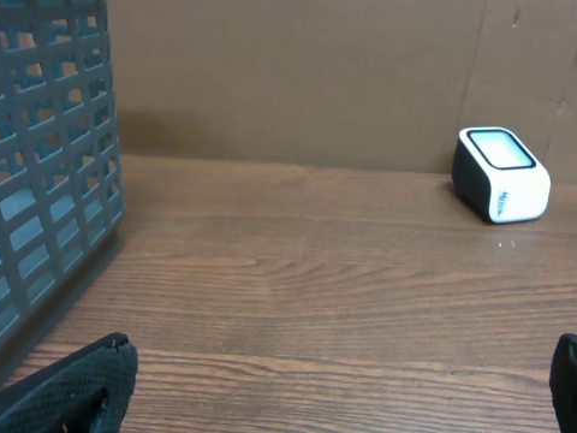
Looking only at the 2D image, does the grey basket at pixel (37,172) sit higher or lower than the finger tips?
The grey basket at pixel (37,172) is higher in the 2D image.
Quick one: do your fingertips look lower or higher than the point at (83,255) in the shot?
The fingertips are lower in the shot.
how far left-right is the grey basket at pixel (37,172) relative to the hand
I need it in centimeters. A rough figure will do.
20 centimeters to the left, approximately.
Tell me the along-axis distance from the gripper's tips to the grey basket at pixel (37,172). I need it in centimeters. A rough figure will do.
Something like 17 centimeters.
